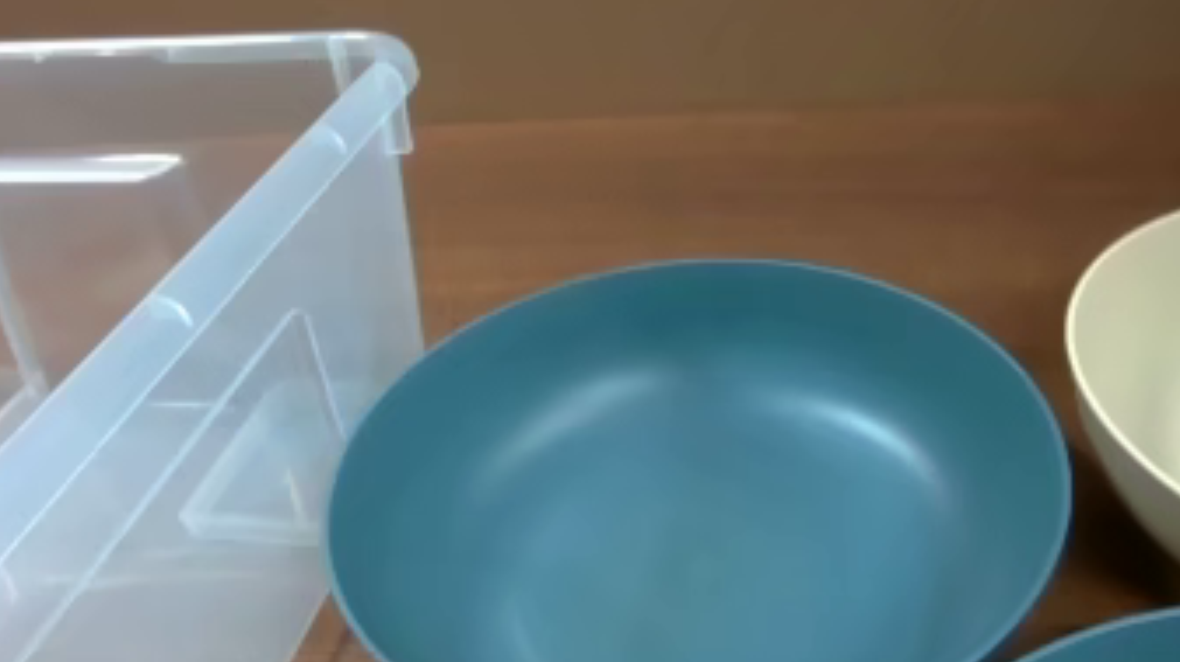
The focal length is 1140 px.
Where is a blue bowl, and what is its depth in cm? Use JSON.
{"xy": [702, 488], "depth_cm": 36.9}
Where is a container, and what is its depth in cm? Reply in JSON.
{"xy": [33, 257], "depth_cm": 40.8}
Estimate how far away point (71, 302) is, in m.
0.416
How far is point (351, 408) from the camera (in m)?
0.345
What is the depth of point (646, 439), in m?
0.391
